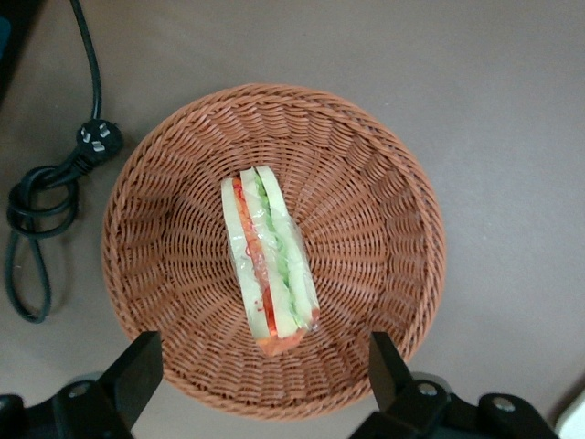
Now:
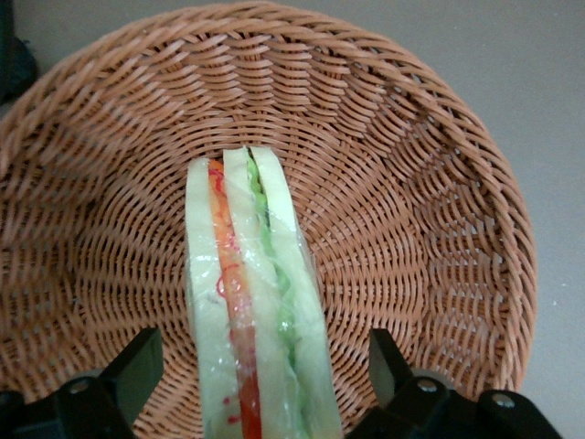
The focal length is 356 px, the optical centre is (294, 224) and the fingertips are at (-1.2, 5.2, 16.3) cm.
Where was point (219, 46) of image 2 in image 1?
[227, 112]
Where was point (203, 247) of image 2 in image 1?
[236, 231]
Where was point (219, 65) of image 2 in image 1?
[229, 121]
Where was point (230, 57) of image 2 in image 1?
[235, 116]
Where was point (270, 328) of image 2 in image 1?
[274, 269]
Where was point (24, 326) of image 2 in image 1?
[144, 290]
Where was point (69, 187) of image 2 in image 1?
[154, 206]
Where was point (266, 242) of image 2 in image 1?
[269, 224]
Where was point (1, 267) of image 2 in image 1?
[128, 258]
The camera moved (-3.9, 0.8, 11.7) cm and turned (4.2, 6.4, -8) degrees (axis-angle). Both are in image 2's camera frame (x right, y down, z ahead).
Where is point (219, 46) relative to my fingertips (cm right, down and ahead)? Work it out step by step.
Same point in image 1: (227, 112)
Lens distortion: small
Without the rotation = (227, 112) rotated by (-4.2, -6.4, 8) degrees = (201, 127)
Shift in y = 127 - 46 = 81 px
Pixels from centre = 127 - 224 = -97 px
Depth = (focal length * move down - pixels from centre * move ahead) / shift = (356 * 0.8 - (-97) * 11.7) / 81 = (284.8 - (-1134.9)) / 81 = 1419.7 / 81 = 17.5 cm
Right of the camera = (x - centre x) * depth / focal length = (219 - 294) * 17.5 / 356 = -3.7 cm
Down from the camera = (y - centre y) * depth / focal length = (46 - 224) * 17.5 / 356 = -8.8 cm
Offset = (right, down, depth) - fingertips = (-3.7, -8.8, 17.5) - (-1.2, 5.2, 16.3) = (-2.5, -14.0, 1.2) cm
Between the fingers? no
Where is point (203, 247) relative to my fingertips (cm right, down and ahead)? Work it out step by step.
Same point in image 1: (236, 231)
Lens distortion: small, but there's too little parallax to triangulate reliably
Depth ≈ 15.0 cm
Right of the camera = (x - centre x) * depth / focal length = (203 - 294) * 15.0 / 356 = -3.8 cm
Down from the camera = (y - centre y) * depth / focal length = (247 - 224) * 15.0 / 356 = 1.0 cm
Offset = (right, down, depth) - fingertips = (-3.8, 1.0, 15.0) - (-1.2, 5.2, 16.3) = (-2.6, -4.2, -1.3) cm
Between the fingers? no
